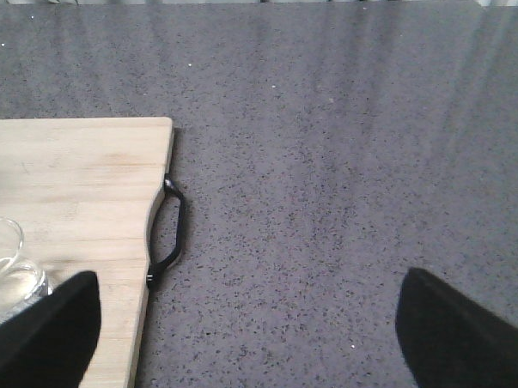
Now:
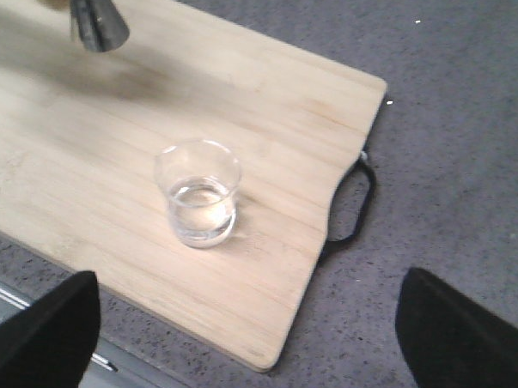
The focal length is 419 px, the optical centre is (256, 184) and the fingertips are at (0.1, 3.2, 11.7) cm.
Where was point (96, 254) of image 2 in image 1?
out of view
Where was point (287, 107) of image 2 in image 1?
[85, 169]
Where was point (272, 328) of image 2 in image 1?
[114, 363]
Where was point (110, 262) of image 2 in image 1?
out of view
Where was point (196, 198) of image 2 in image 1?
[7, 283]
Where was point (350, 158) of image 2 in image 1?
[155, 188]
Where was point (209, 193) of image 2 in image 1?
[18, 273]
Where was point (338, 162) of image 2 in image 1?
[144, 196]
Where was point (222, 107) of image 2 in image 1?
[19, 194]
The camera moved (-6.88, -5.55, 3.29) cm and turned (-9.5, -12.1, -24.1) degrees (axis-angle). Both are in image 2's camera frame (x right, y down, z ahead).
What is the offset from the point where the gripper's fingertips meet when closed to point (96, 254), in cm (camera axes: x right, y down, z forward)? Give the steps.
Same point in image 1: out of view, so can't triangulate
Estimated depth ≈ 27.8 cm
Right of the camera = (x - centre x) * depth / focal length = (96 - 256) * 27.8 / 419 = -10.6 cm
Down from the camera = (y - centre y) * depth / focal length = (254 - 184) * 27.8 / 419 = 4.6 cm
Offset = (right, down, depth) - fingertips = (-10.6, 4.6, 27.8) - (0.1, 3.2, 11.7) = (-10.7, 1.4, 16.1) cm
Is that point where the fingertips would close? no
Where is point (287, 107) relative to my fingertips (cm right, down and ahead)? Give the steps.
Same point in image 1: (85, 169)
Lens distortion: small
Without the rotation = (85, 169) rotated by (9.5, 12.1, 24.1) degrees = (210, 54)
Shift in x = 210 - 287 = -77 px
Pixels from centre = 210 - 256 = -46 px
Depth = (focal length * move right - pixels from centre * move ahead) / shift = (419 * (-6.88) - (-46) * 3.29) / (-77) = (-2882.72 - (-151.34)) / (-77) = -2731.38 / (-77) = 35.5 cm
Right of the camera = (x - centre x) * depth / focal length = (287 - 256) * 35.5 / 419 = 2.6 cm
Down from the camera = (y - centre y) * depth / focal length = (107 - 184) * 35.5 / 419 = -6.5 cm
Offset = (right, down, depth) - fingertips = (2.6, -6.5, 35.5) - (0.1, 3.2, 11.7) = (2.5, -9.7, 23.8) cm
Is that point where the fingertips would close? no
